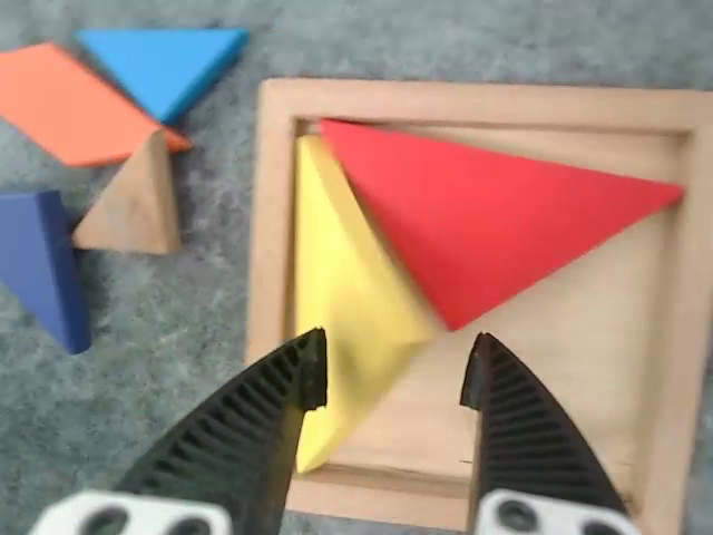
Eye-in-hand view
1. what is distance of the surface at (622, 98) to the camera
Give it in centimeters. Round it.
13
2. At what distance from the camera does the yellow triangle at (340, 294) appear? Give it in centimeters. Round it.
13
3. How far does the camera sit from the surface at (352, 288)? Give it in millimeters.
121
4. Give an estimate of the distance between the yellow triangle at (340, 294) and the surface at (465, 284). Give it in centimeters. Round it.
3
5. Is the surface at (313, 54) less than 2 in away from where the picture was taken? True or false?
false
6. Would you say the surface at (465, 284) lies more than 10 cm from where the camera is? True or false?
true
